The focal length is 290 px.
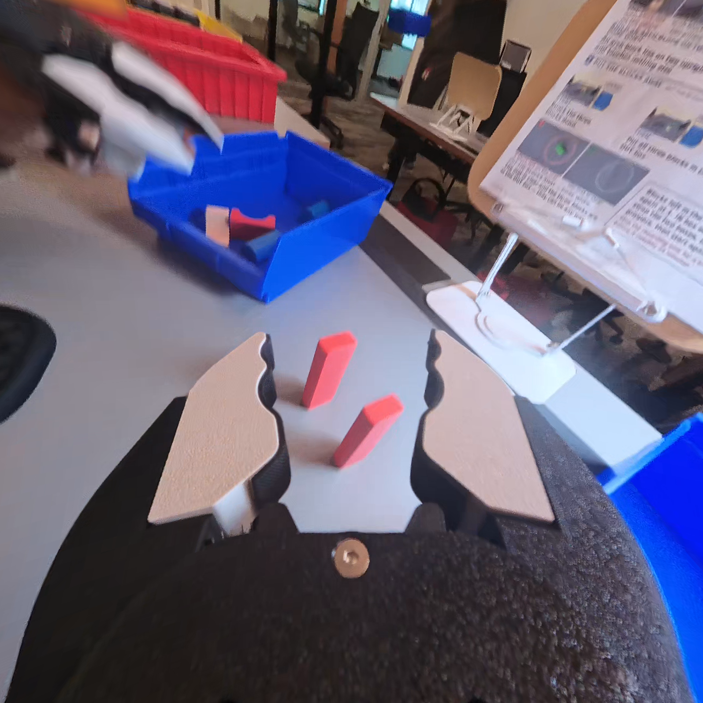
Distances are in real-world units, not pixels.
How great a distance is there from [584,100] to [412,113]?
6.522 ft

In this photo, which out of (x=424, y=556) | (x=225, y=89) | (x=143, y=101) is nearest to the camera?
(x=424, y=556)

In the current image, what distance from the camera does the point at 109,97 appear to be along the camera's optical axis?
0.203 meters

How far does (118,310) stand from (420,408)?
33.3 centimetres

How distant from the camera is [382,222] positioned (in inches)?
24.13

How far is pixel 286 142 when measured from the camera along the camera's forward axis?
1.664 ft

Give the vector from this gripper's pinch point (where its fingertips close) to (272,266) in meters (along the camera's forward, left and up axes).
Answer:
(0.164, 0.083, 0.080)

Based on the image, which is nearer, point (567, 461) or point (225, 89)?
point (567, 461)

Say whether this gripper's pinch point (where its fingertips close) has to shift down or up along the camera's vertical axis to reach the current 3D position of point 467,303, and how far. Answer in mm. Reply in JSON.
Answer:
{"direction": "up", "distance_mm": 73}

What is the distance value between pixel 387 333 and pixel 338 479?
8.03 inches

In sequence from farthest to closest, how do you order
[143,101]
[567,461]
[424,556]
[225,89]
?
[225,89] → [143,101] → [567,461] → [424,556]

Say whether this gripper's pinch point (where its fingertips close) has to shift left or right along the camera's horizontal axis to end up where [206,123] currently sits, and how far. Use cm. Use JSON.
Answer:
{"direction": "left", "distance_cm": 12.2}

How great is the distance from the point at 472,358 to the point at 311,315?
289 millimetres

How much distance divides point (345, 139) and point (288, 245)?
417.0 centimetres

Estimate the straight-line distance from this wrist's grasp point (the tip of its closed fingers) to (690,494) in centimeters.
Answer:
41.5

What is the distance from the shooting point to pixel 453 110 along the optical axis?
5.911 ft

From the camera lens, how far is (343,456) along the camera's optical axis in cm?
24.6

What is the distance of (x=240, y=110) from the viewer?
684 mm

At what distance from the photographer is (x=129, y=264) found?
1.126ft

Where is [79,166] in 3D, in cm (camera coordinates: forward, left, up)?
(24.3, 22.4, 15.2)

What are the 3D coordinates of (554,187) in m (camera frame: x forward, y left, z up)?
(0.332, -0.228, 0.185)

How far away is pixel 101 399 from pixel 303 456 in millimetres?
172

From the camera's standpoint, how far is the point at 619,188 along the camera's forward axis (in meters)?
0.299

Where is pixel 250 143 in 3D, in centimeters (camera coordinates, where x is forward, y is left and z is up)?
(44.6, 15.3, 31.4)

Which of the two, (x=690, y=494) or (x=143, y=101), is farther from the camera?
(x=690, y=494)

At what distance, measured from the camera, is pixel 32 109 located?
210 millimetres
